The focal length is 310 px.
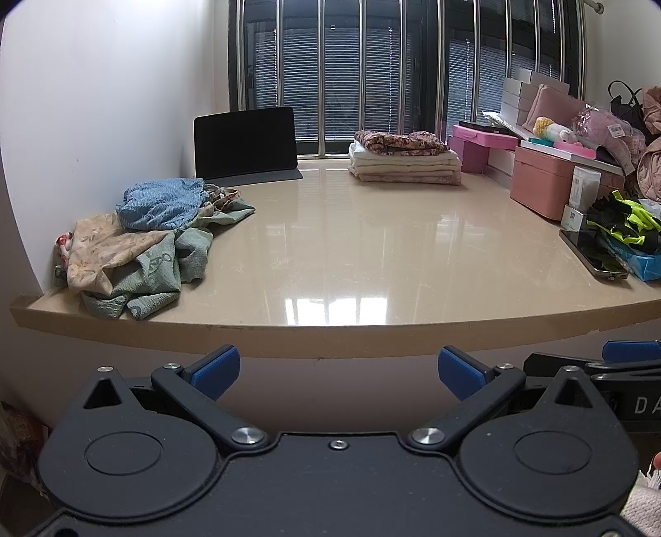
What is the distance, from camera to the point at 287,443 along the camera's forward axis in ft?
0.188

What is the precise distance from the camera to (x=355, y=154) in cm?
66.3

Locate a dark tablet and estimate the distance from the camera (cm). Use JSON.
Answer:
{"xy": [245, 142], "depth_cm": 76.8}

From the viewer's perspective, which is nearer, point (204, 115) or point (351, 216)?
point (351, 216)

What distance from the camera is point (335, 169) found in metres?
0.806

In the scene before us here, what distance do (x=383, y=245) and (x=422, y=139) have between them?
0.410 meters

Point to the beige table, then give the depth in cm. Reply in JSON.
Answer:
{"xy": [351, 256], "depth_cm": 38.2}

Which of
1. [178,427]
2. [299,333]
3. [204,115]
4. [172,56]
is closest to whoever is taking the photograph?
[178,427]

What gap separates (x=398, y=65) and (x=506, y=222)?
68.3cm

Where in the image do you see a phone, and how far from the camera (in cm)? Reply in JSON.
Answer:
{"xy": [593, 252], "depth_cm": 37.6}

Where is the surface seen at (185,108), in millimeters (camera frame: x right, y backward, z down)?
(-438, -711, -468)

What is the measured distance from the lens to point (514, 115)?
740 millimetres

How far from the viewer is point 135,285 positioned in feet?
0.940

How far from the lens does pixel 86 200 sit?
385mm

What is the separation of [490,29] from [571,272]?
93.3 cm

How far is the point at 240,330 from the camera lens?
0.882 ft

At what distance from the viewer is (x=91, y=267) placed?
30.3cm

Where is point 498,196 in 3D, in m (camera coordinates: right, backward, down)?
(0.374, -0.636, -0.177)

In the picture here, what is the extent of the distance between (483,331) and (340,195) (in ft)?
1.342

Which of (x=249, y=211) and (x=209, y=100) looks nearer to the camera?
(x=249, y=211)
